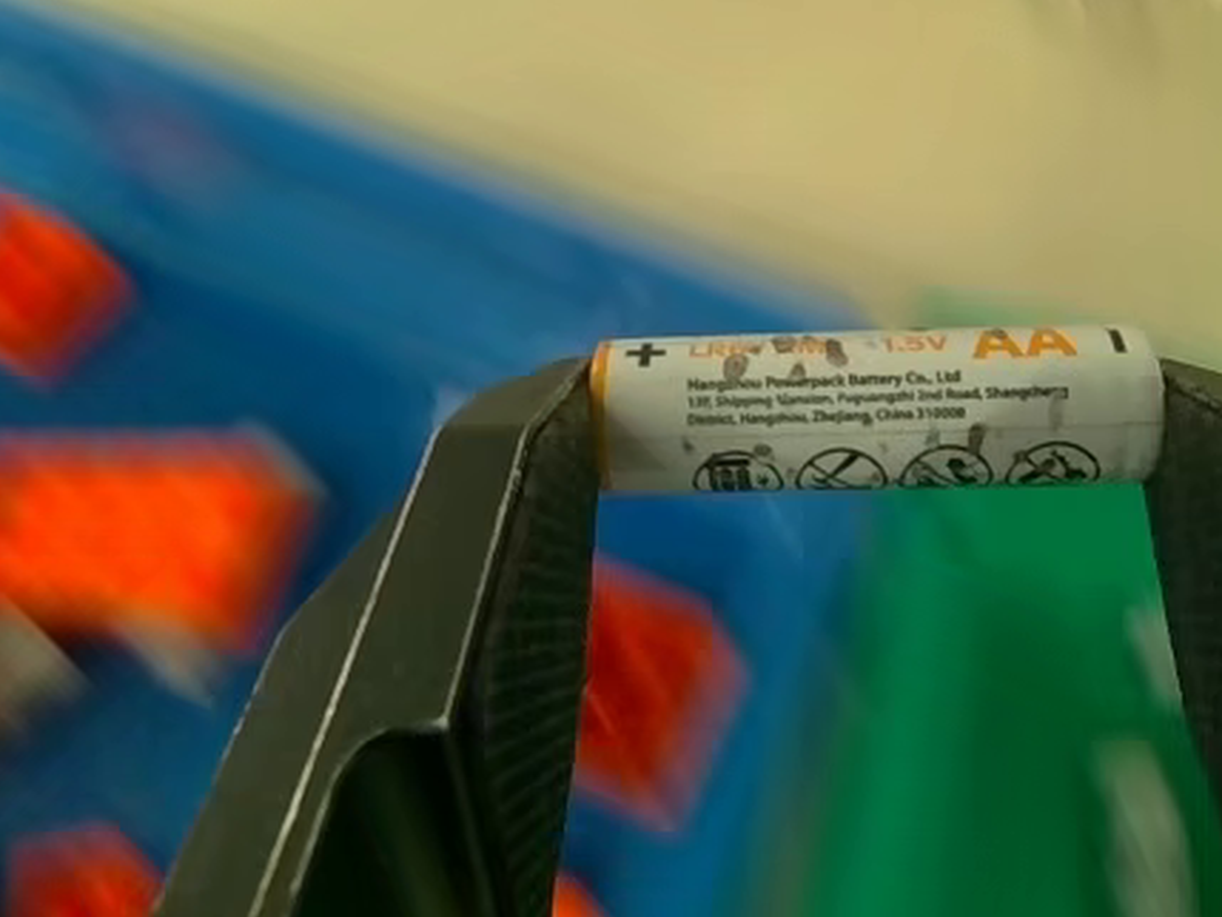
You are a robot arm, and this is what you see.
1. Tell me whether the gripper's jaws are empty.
No, they're holding something.
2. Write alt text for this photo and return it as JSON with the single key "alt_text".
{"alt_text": "A white AA battery held end to end between two dark gripper jaws, with blurred blue, green and orange-red shapes behind it."}
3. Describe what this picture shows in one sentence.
A dark gripper holds a white AA battery with orange lettering by its two ends, above a blurred background of blue, green and beige areas with orange-red objects.
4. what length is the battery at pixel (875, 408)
4.6 cm
